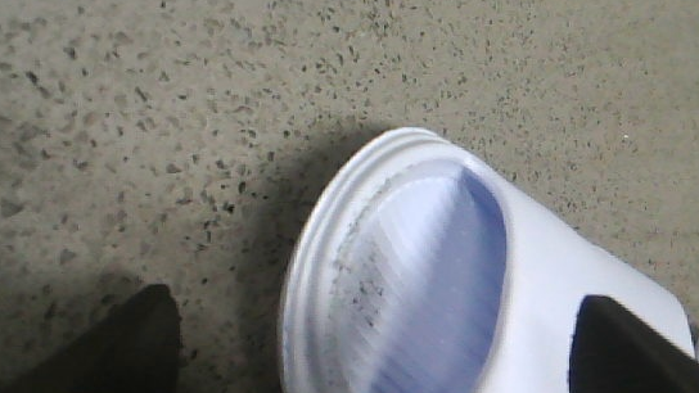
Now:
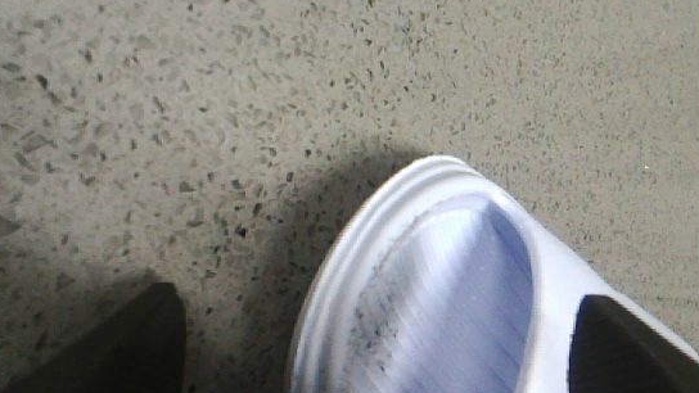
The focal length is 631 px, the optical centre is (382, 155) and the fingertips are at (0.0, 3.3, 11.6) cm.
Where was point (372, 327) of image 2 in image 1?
[356, 284]
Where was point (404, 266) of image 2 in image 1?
[383, 228]
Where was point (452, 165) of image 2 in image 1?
[423, 135]
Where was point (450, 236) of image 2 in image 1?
[427, 202]
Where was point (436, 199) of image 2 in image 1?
[406, 163]
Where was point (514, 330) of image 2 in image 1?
[494, 283]
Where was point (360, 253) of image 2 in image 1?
[336, 214]
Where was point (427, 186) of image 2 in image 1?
[397, 152]
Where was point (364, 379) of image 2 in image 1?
[352, 332]
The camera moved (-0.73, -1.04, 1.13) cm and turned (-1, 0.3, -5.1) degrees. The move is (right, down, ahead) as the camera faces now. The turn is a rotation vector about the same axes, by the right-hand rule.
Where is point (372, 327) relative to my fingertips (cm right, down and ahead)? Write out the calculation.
Same point in image 1: (356, 284)
Lens distortion: small
Without the rotation = (356, 284) rotated by (1, -0.3, 5.1) degrees = (342, 270)
Parallax in y = 270 − 327 = -57 px
Pixels from centre = 270 − 155 = 115 px
Depth = (focal length × move down − pixels from centre × move ahead) / parallax = (631 × (-1.04) − 115 × 1.13) / (-57) = (-656.24 − 129.95) / (-57) = -786.19 / (-57) = 13.8 cm
Right of the camera = (x − centre x) × depth / focal length = (372 − 382) × 13.8 / 631 = -0.2 cm
Down from the camera = (y − centre y) × depth / focal length = (327 − 155) × 13.8 / 631 = 3.8 cm
Offset = (right, down, depth) − fingertips = (-0.2, 3.8, 13.8) − (0.0, 3.3, 11.6) = (-0.2, 0.5, 2.2) cm
Would closing now pinch that exact spot? no
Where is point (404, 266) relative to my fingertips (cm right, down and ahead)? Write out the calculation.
Same point in image 1: (383, 228)
Lens distortion: small
Without the rotation = (383, 228) rotated by (1, -0.3, 5.1) degrees = (374, 217)
Parallax in y = 217 − 266 = -49 px
Pixels from centre = 217 − 155 = 62 px
Depth = (focal length × move down − pixels from centre × move ahead) / parallax = (631 × (-1.04) − 62 × 1.13) / (-49) = (-656.24 − 70.06) / (-49) = -726.3 / (-49) = 14.8 cm
Right of the camera = (x − centre x) × depth / focal length = (404 − 382) × 14.8 / 631 = 0.5 cm
Down from the camera = (y − centre y) × depth / focal length = (266 − 155) × 14.8 / 631 = 2.6 cm
Offset = (right, down, depth) − fingertips = (0.5, 2.6, 14.8) − (0.0, 3.3, 11.6) = (0.5, -0.7, 3.2) cm
Would closing now pinch that exact spot? no
